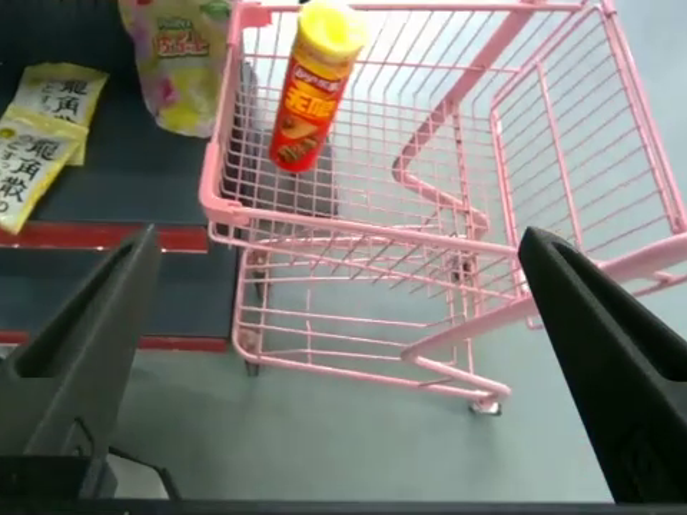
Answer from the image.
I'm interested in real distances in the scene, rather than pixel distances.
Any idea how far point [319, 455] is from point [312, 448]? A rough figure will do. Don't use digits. One inch
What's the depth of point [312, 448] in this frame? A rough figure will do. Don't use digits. Forty-three inches
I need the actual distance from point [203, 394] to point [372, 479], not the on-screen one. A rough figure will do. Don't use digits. Seventeen inches
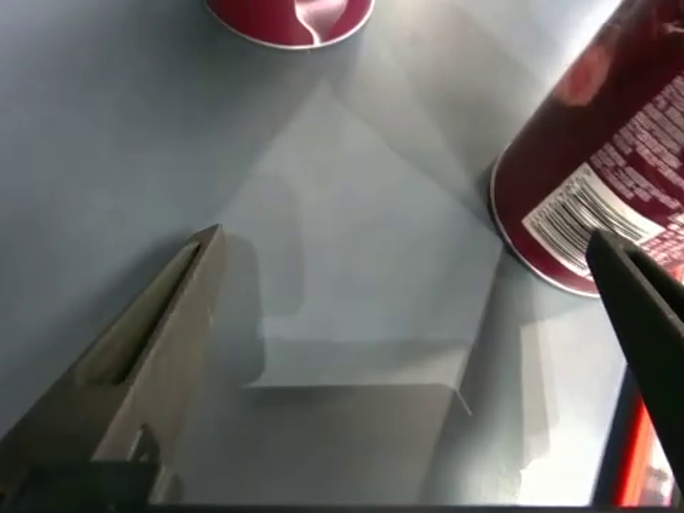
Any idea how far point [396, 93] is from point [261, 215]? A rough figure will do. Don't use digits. Three inches
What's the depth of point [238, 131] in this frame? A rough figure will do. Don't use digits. Six inches
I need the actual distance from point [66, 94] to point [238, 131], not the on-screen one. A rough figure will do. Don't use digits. Two inches
